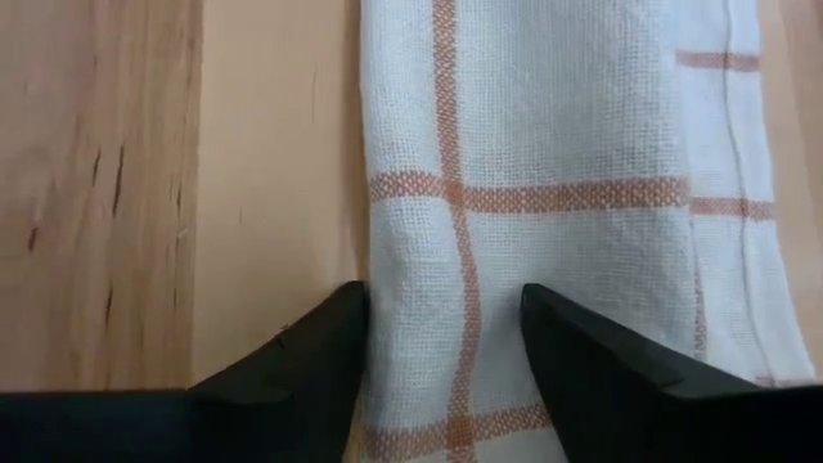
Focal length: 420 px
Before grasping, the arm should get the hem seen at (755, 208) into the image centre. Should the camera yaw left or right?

right

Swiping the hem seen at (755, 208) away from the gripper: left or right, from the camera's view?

right

